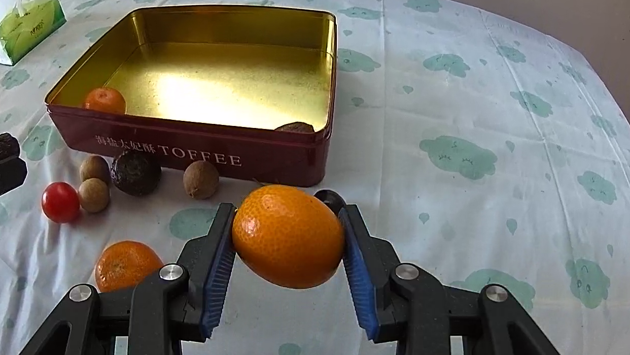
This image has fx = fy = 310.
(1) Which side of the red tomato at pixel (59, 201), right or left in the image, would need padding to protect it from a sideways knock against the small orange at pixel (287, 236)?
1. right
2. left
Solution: 1. right
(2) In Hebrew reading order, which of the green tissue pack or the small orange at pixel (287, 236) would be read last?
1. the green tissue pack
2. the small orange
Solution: 1. the green tissue pack
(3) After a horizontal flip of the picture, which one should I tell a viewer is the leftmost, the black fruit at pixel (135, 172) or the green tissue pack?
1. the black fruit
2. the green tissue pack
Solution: 1. the black fruit
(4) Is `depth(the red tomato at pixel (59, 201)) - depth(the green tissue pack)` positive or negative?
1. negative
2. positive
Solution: 1. negative
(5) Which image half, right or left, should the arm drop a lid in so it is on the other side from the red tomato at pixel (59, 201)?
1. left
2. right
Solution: 2. right
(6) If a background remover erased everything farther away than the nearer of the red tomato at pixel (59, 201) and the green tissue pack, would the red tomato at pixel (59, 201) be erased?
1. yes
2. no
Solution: 2. no
